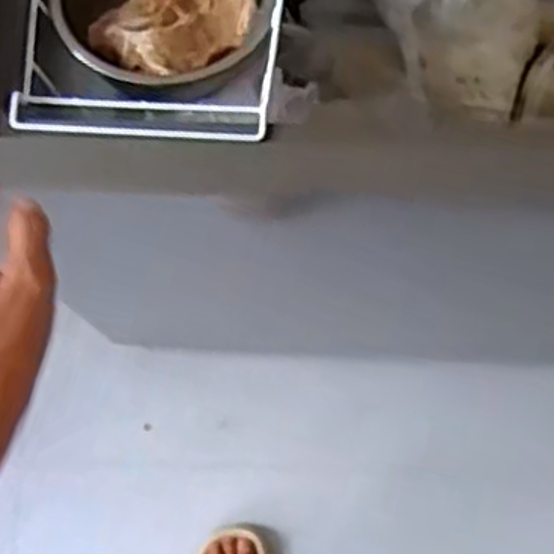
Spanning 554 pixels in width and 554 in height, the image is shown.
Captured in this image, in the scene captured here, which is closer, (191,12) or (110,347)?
(191,12)

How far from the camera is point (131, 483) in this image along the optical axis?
1.37m

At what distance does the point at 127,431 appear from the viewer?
1.36 meters

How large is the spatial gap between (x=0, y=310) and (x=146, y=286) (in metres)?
0.86

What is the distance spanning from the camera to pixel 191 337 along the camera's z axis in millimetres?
1350

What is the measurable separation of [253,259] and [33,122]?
0.69 m

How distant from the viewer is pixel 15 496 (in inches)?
52.34

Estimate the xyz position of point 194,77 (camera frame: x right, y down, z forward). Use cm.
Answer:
(-6.2, -15.1, 69.8)

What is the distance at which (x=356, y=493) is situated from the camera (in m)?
1.38

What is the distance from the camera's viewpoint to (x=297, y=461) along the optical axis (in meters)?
1.38

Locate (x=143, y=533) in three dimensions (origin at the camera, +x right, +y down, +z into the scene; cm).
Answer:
(-19.1, 36.2, 137.1)

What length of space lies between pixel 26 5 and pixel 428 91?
508 millimetres

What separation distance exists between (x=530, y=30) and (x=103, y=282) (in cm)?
64.4

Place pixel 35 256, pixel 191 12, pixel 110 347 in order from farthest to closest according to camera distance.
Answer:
pixel 110 347 → pixel 191 12 → pixel 35 256

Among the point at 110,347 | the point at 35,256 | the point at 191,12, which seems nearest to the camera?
the point at 35,256

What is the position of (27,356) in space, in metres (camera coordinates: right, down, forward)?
(-0.124, 0.039, 0.467)

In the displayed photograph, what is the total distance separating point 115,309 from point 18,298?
861 millimetres

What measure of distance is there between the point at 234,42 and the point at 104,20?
105 millimetres

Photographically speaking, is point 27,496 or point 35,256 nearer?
point 35,256

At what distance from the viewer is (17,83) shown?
2.146 feet

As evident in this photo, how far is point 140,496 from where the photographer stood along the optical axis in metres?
1.37

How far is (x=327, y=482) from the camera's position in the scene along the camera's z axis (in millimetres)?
1380

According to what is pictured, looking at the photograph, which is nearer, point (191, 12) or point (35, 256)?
point (35, 256)
